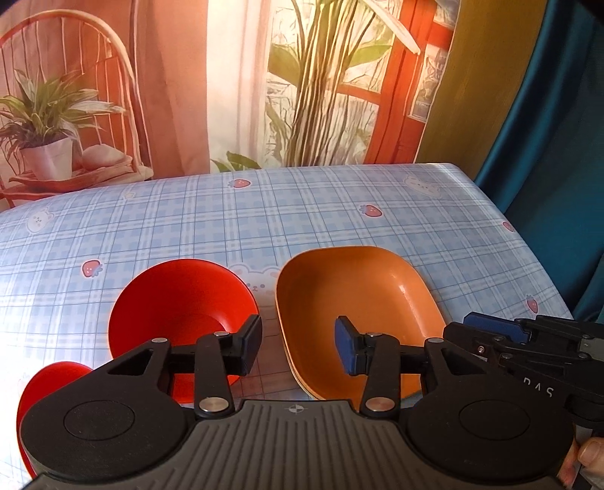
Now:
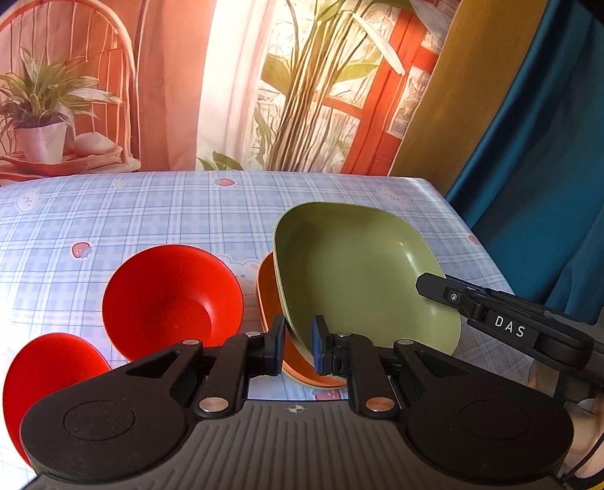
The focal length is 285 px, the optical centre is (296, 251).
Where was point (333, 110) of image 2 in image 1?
[349, 97]
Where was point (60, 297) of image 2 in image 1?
[72, 319]
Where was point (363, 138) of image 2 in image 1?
[384, 125]
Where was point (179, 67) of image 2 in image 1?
[179, 68]
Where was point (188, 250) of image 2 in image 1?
[197, 264]
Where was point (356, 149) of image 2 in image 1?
[378, 137]
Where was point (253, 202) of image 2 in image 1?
[271, 203]
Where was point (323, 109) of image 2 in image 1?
[339, 97]
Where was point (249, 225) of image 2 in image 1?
[267, 229]
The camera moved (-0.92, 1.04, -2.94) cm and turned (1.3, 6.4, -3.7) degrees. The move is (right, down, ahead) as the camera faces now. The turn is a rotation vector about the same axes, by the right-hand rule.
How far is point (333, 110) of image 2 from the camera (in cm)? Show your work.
Same point in image 1: (349, 97)
Lens distortion: too large to triangulate
Depth ≈ 45.5 cm
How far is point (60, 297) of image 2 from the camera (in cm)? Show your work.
Same point in image 1: (72, 319)
Lens distortion: too large to triangulate
Depth ≈ 21.4 cm
